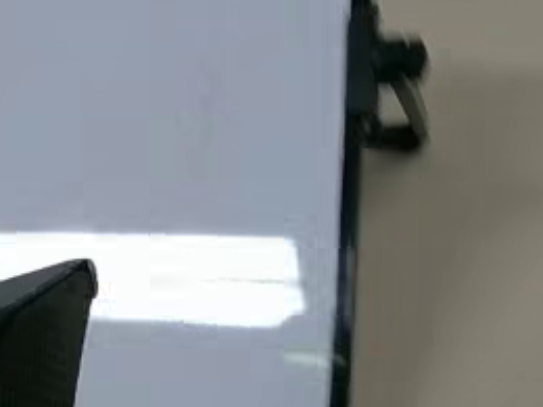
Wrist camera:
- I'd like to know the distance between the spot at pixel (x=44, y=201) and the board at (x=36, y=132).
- 2.3cm
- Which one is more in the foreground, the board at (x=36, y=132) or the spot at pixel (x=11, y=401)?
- The spot at pixel (x=11, y=401)
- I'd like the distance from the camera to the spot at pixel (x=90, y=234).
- 23.8cm
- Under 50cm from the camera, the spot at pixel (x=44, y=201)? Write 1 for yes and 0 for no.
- 1
